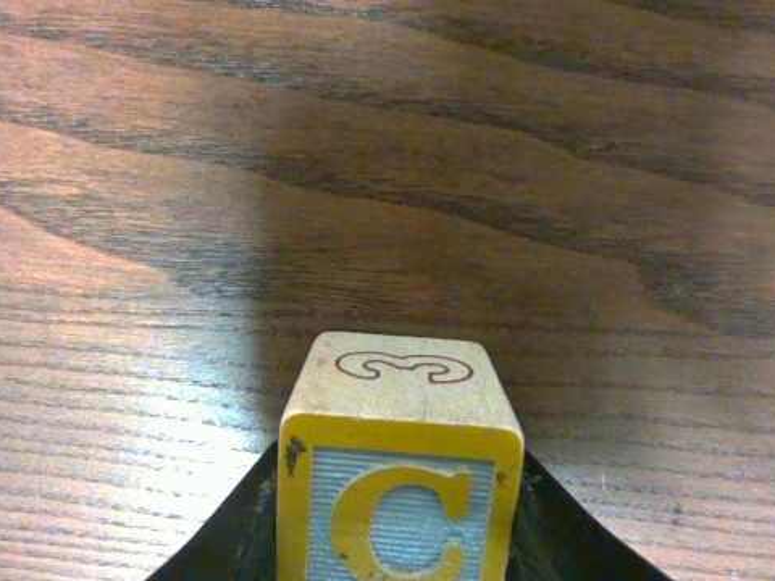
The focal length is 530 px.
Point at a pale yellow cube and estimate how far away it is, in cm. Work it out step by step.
Location: (402, 433)
Edges: (280, 456), (522, 456)
Size in pixels = 522 − 280 = 242 px
Real size ≈ 3.2 cm
Distance from the camera = focal length × real size ÷ size in pixels = 530 × 3.2 ÷ 242 = 7.0 cm
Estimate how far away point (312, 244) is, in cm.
8.9
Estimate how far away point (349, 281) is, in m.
0.09
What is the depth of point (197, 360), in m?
0.10
